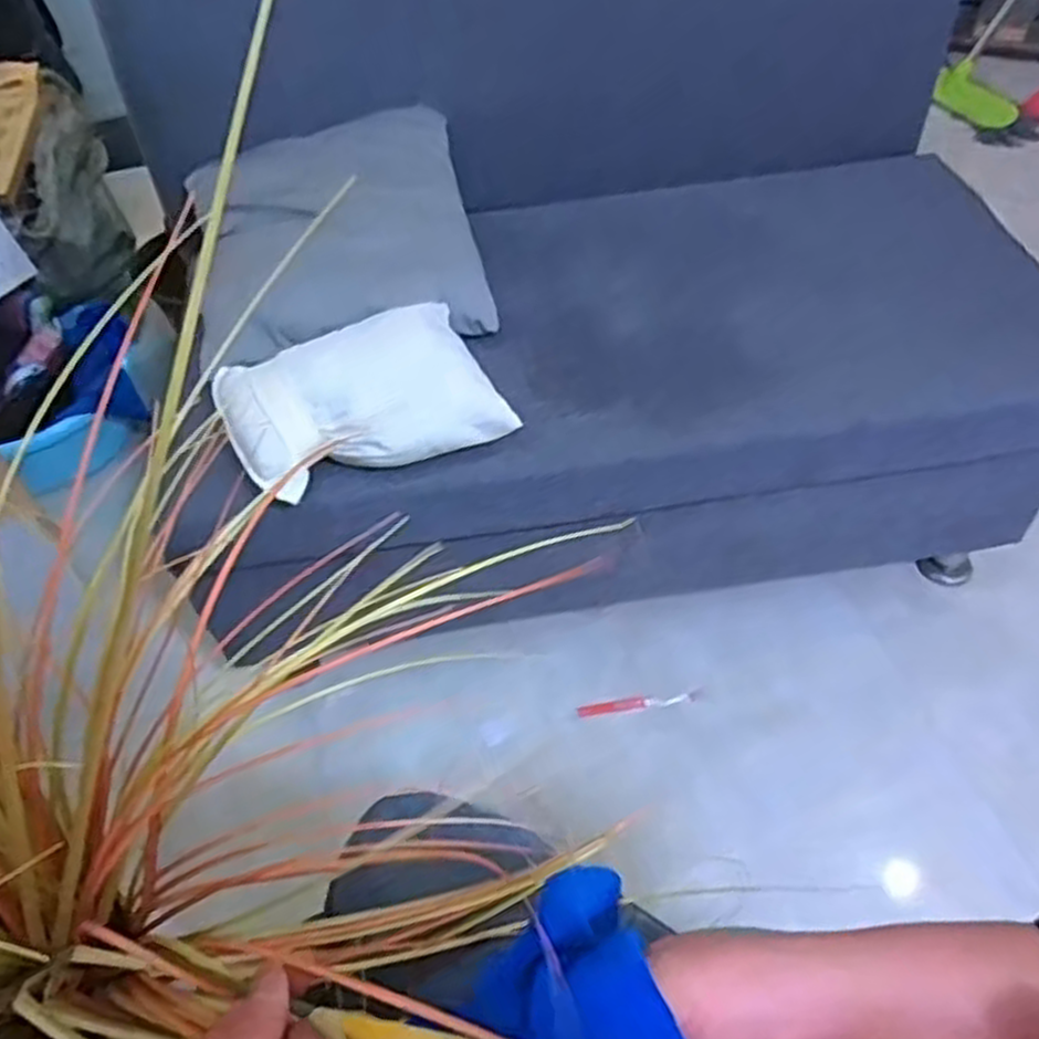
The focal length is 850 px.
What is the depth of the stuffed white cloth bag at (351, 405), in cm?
89.2
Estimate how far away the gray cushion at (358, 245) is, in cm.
102.9
